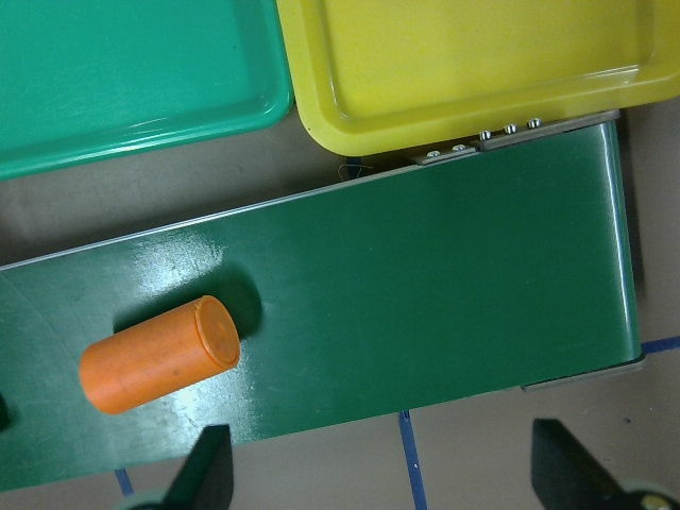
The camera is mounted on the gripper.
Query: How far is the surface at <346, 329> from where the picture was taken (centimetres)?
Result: About 30.9 cm
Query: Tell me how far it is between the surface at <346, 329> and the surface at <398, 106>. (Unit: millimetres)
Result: About 156 mm
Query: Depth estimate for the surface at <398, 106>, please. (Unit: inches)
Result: About 13.4 in
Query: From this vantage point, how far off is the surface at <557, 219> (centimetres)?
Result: About 29.0 cm
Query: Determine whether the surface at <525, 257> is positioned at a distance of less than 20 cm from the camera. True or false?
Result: False
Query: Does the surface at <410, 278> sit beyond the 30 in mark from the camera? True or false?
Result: False
